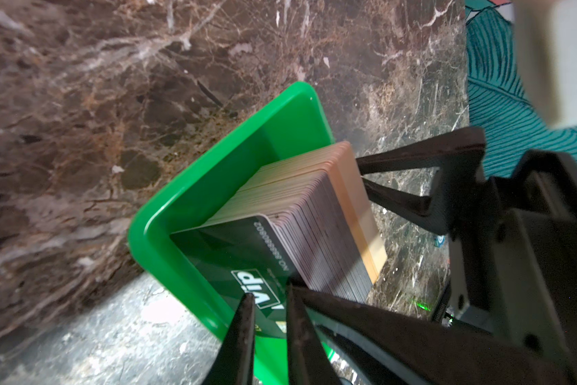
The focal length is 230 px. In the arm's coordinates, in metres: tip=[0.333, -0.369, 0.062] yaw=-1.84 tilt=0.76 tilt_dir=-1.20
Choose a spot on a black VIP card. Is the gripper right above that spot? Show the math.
Black VIP card: at (231, 255)
Where the gripper would land: (244, 288)
Gap right in the image: about -0.007 m
Gap up in the image: about 0.017 m
Image right, in the arm's axes = (cos(yaw), sin(yaw)) = (cos(-1.84), sin(-1.84)) = (-0.266, -0.964)
Image up, in the arm's axes = (-sin(yaw), cos(yaw)) = (0.964, -0.266)
Move = gap right * image right + gap up * image up = -0.007 * (-0.266, -0.964) + 0.017 * (0.964, -0.266) = (0.018, 0.002) m
New position = tip + move = (0.333, -0.369) + (0.018, 0.002) = (0.351, -0.367) m
Length of the move = sqrt(0.018^2 + 0.002^2) = 0.018 m
Lined up (within 0.02 m)? 0.018 < 0.02, so yes
